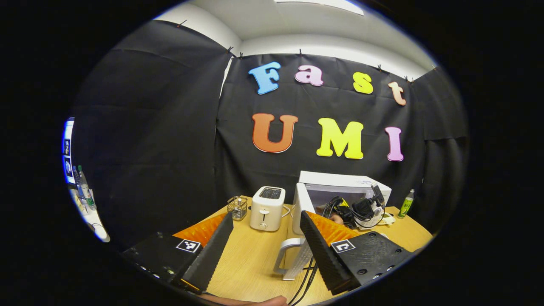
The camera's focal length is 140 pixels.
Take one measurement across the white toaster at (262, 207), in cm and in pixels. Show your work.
True size ≈ 10.7 cm
Edge pixels: (251, 206), (282, 211)
Size in pixels = sqrt((282 - 251)^2 + (211 - 206)^2) = 31 px
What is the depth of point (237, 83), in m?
0.846
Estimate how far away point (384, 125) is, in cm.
69.8
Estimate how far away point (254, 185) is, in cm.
86.4
